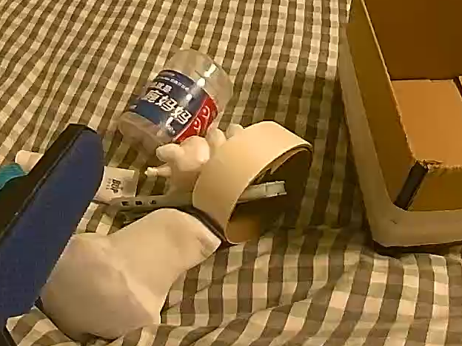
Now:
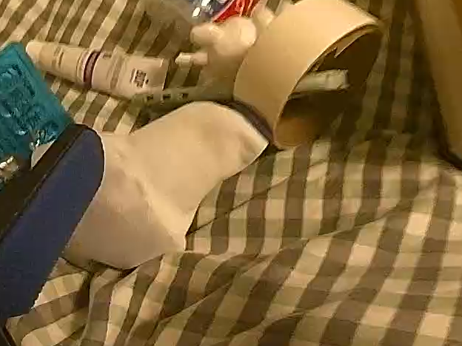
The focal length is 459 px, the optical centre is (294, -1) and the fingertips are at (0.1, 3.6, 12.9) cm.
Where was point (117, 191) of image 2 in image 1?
[104, 279]
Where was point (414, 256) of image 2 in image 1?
[335, 323]
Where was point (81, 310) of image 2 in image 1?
out of view
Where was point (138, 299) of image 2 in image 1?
out of view
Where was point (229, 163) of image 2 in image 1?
[191, 257]
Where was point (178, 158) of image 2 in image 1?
[149, 254]
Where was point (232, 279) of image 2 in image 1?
[196, 341]
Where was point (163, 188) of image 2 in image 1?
[140, 277]
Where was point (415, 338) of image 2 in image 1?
out of view
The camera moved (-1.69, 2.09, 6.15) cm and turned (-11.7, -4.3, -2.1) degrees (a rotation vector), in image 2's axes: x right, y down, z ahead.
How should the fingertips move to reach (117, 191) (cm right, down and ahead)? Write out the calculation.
Match in image 1: (104, 279)
Lens distortion: too large to triangulate
Depth by eye ≈ 18.6 cm
Right of the camera ≈ -8.2 cm
Down from the camera ≈ 8.8 cm
Offset = (right, down, depth) - fingertips = (-8.2, 8.8, 18.6) - (0.1, 3.6, 12.9) = (-8.3, 5.2, 5.7) cm
If I closed now, would that point be between the fingertips? no
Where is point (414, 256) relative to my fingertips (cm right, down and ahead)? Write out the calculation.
Match in image 1: (335, 323)
Lens distortion: too large to triangulate
Depth by eye ≈ 16.1 cm
Right of the camera ≈ 4.9 cm
Down from the camera ≈ 10.5 cm
Offset = (right, down, depth) - fingertips = (4.9, 10.5, 16.1) - (0.1, 3.6, 12.9) = (4.8, 6.9, 3.2) cm
If I closed now, would that point be between the fingertips? no
